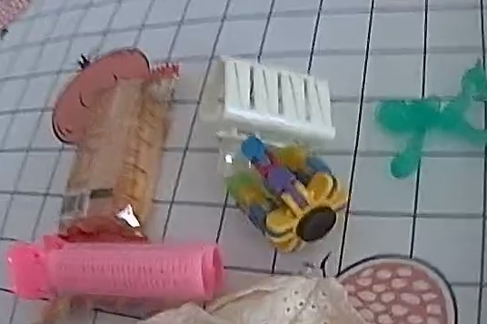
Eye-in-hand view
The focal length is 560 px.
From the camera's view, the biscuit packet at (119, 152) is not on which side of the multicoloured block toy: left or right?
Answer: Right
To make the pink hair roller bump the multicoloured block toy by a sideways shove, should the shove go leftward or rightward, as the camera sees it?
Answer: Rightward
